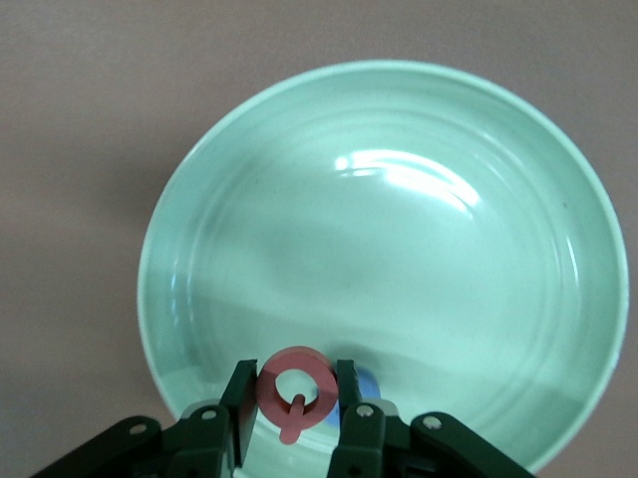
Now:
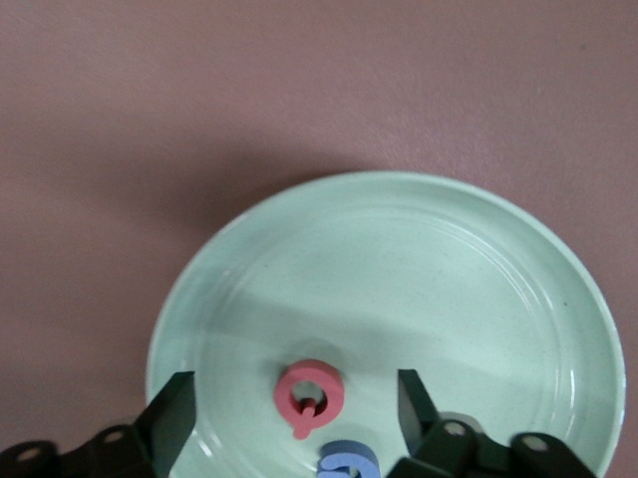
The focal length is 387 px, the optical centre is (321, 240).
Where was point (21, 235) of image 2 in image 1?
[12, 162]
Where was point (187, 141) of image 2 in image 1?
[177, 57]
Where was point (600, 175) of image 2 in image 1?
[599, 76]
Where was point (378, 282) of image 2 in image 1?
[374, 195]
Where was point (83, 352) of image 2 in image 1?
[79, 282]
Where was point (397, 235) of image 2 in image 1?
[392, 145]
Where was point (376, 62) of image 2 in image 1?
out of view
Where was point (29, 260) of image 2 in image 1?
[21, 188]
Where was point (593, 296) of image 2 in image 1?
[594, 190]
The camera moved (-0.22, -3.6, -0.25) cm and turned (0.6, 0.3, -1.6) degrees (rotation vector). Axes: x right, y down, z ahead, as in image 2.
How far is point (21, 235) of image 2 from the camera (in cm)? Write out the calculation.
Same point in image 1: (12, 162)
Lens distortion: small
Without the rotation = (12, 162) rotated by (-0.6, -0.3, 1.6) degrees = (12, 157)
Shift in y = 157 - 235 = -78 px
Pixels from centre = 157 - 240 = -83 px
Depth = (focal length · move down - pixels from centre · move ahead) / shift = (387 · (-3.6) - (-83) · (-0.25)) / (-78) = (-1393.2 - 20.75) / (-78) = -1413.95 / (-78) = 18.1 cm
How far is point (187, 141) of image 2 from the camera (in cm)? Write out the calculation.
Same point in image 1: (177, 57)
Lens distortion: small
Without the rotation = (177, 57) rotated by (-0.6, -0.3, 1.6) degrees = (181, 58)
Shift in y = 58 - 141 = -83 px
Pixels from centre = 58 - 240 = -182 px
Depth = (focal length · move down - pixels from centre · move ahead) / shift = (387 · (-3.6) - (-182) · (-0.25)) / (-83) = (-1393.2 - 45.5) / (-83) = -1438.7 / (-83) = 17.3 cm
